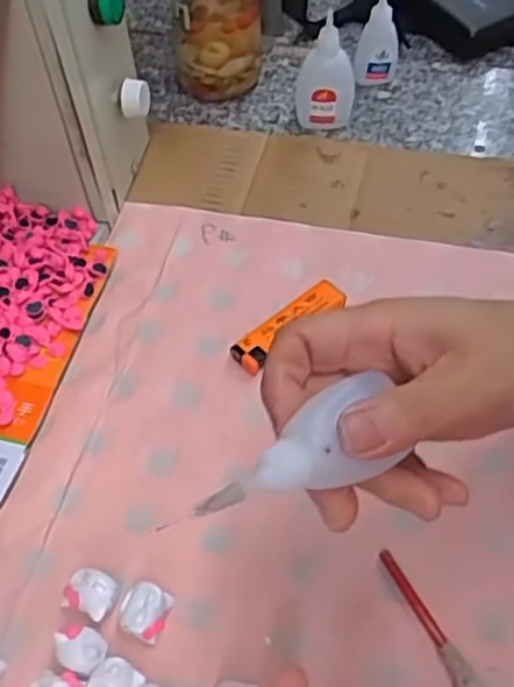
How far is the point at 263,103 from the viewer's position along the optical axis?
2.048 feet

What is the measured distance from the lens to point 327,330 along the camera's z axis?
27.6 cm

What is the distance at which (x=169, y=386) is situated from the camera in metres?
0.443

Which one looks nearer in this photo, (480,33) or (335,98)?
(335,98)

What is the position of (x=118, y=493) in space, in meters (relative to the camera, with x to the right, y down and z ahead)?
(-0.077, 0.083, 0.398)

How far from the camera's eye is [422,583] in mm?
374

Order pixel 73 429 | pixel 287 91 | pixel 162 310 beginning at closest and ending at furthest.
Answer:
pixel 73 429, pixel 162 310, pixel 287 91

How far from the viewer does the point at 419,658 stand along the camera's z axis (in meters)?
0.349

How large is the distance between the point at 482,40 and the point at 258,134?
0.695ft

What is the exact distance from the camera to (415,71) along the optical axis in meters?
0.636

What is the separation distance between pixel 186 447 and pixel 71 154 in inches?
8.16

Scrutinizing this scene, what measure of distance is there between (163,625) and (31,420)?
5.69 inches

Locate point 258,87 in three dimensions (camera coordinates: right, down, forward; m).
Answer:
(0.000, -0.219, 0.632)

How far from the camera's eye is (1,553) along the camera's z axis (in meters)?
0.380

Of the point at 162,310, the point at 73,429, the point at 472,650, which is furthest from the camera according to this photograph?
the point at 162,310

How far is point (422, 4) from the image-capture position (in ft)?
2.085

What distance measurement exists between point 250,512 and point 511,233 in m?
0.267

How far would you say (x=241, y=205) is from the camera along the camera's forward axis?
1.771ft

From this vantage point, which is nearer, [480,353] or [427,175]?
[480,353]

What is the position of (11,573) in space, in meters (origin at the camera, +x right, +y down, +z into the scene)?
(-0.130, 0.121, 0.374)

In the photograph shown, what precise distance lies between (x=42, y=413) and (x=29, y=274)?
0.318 ft

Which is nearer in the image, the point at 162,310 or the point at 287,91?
the point at 162,310

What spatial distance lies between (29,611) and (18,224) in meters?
0.266
